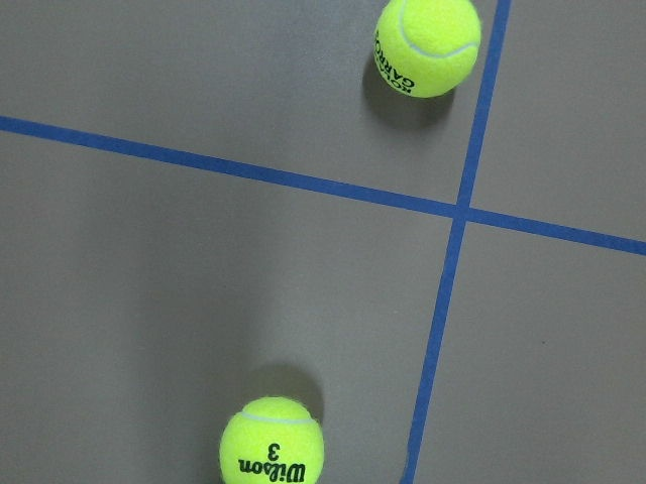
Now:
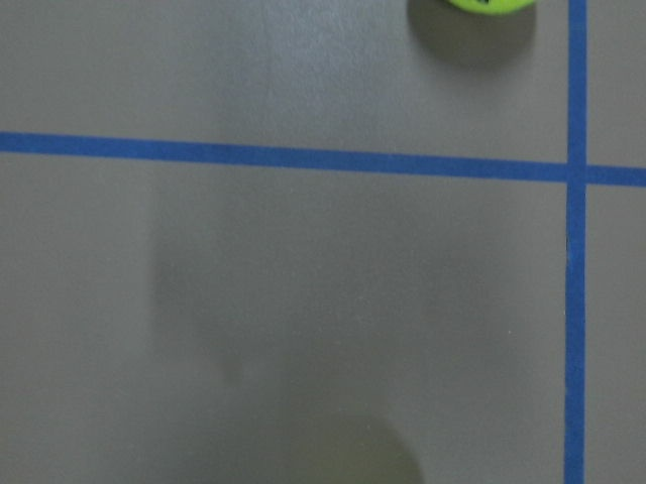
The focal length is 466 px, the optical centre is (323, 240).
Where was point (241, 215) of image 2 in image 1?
[225, 207]
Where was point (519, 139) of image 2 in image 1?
[425, 183]
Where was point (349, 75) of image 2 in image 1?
[314, 120]
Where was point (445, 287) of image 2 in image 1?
[356, 276]
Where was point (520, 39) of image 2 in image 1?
[439, 111]
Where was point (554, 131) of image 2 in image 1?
[451, 180]
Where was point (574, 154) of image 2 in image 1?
[462, 199]
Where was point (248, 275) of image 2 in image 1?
[225, 248]
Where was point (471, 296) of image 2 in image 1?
[373, 285]
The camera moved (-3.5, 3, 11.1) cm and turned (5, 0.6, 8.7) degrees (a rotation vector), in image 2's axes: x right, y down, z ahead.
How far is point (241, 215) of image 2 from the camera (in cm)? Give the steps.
In image 1: (225, 207)
Lens distortion: small
With the camera's turn undone = (225, 207) rotated by (-5, -0.6, -8.7) degrees = (219, 263)
Disparity in y = 263 - 215 = 48 px
Pixels from centre = 263 - 240 = 23 px
Depth = (focal length · move down - pixels from centre · move ahead) / disparity = (466 · 3 - 23 · 11.1) / 48 = (1398 - 255.3) / 48 = 1142.7 / 48 = 23.8 cm
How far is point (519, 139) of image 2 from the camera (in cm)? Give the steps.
In image 1: (425, 183)
Lens distortion: small
With the camera's turn undone = (425, 183) rotated by (-5, -0.6, -8.7) degrees = (412, 210)
Disparity in x = 412 - 519 = -107 px
Pixels from centre = 412 - 323 = 89 px
Depth = (focal length · move right - pixels from centre · move ahead) / disparity = (466 · (-3.5) - 89 · 11.1) / (-107) = (-1631 - 987.9) / (-107) = -2618.9 / (-107) = 24.5 cm
